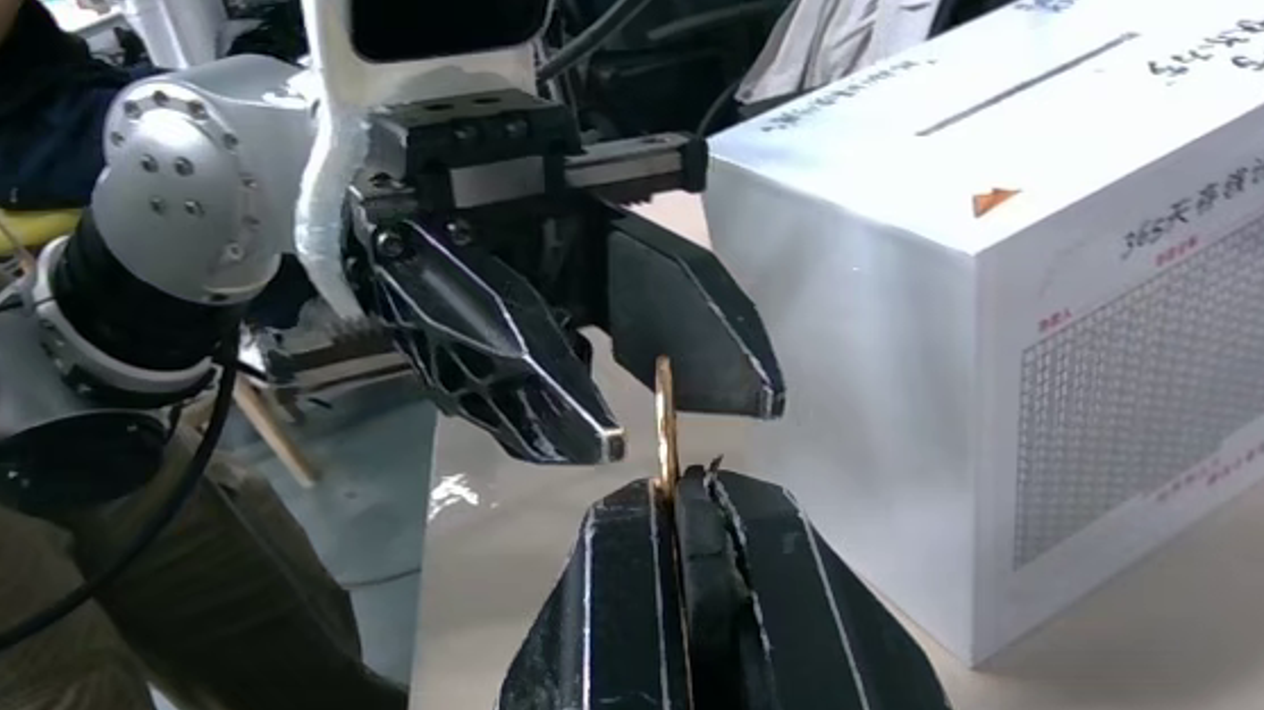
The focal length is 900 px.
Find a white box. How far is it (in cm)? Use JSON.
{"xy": [1040, 373], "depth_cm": 23.4}
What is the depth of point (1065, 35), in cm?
30.2
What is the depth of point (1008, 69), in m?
0.292
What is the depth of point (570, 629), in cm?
7.0
